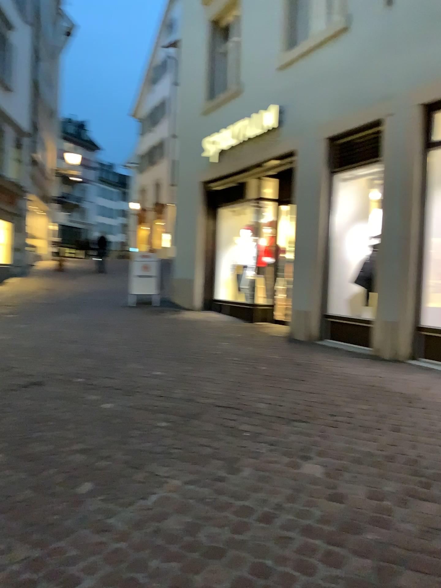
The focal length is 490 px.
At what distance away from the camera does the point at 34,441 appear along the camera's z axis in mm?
3182

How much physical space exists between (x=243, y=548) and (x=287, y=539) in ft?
0.63

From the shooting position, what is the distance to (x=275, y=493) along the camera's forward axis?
2416 mm

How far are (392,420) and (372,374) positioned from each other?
1.23 metres

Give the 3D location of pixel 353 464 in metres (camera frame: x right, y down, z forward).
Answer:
(0.74, 0.97, 2.68)

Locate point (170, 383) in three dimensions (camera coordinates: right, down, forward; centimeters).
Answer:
(-44, 85, 434)

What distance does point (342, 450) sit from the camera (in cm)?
286

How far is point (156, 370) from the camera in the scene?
480 centimetres

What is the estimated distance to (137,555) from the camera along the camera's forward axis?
6.55 feet

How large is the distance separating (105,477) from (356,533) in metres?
1.33

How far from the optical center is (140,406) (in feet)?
12.3

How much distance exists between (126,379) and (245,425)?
1599mm

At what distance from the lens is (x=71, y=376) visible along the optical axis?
464 cm

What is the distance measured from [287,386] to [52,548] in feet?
8.07

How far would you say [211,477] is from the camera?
8.55 ft

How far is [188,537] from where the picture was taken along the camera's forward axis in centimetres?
210

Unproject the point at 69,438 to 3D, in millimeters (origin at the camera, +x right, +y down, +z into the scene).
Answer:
(-985, 988, 3189)
